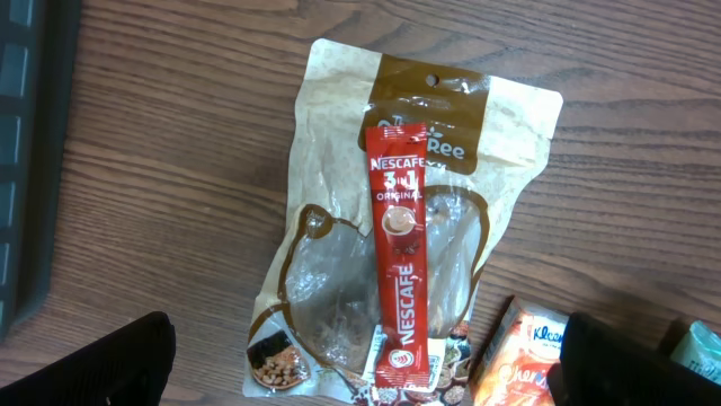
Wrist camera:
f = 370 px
Prompt: need to line the fingers up with the red Nescafe stick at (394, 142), which way, left or right?
Response: right

Prompt: Which horizontal and vertical shift centers the end effector on the snack pouch at (489, 116)?
Response: right by 76 mm and up by 23 mm

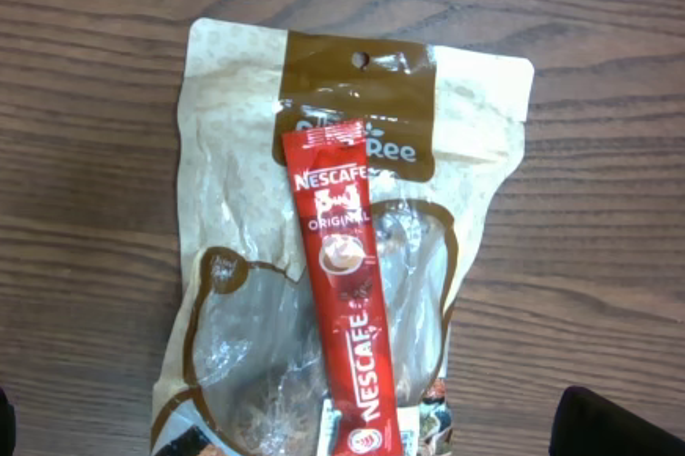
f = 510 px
Prompt: need to line the fingers up with the snack pouch at (245, 437), which way, left or right?
Response: left

Prompt: Which horizontal and vertical shift centers the end effector on the red Nescafe stick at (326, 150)?
Response: right by 21 mm and up by 13 mm

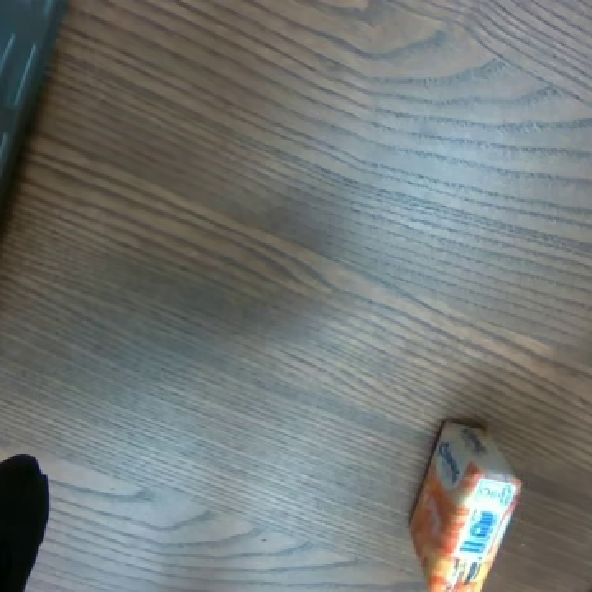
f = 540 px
Prompt: need to line the fingers up with the orange Kleenex tissue pack, which way, left or right?
Response: right

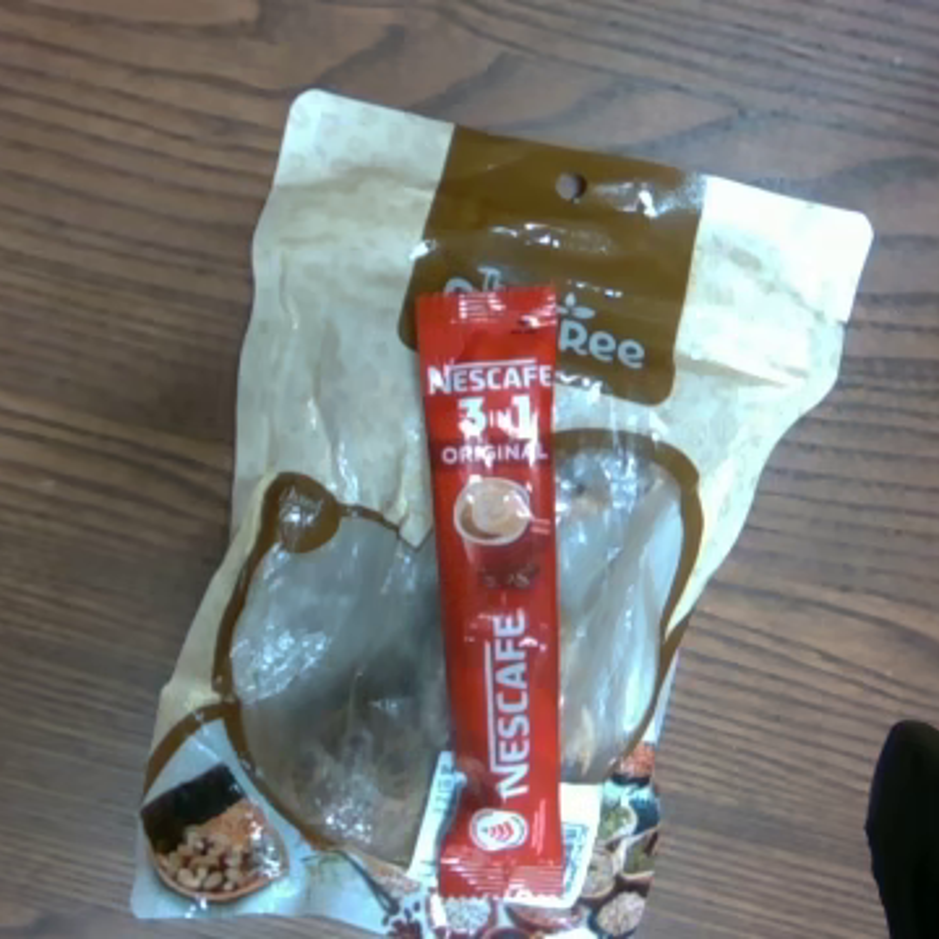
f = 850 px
Prompt: need to line the fingers up with the snack pouch at (697, 269), which way, left or right?
Response: right

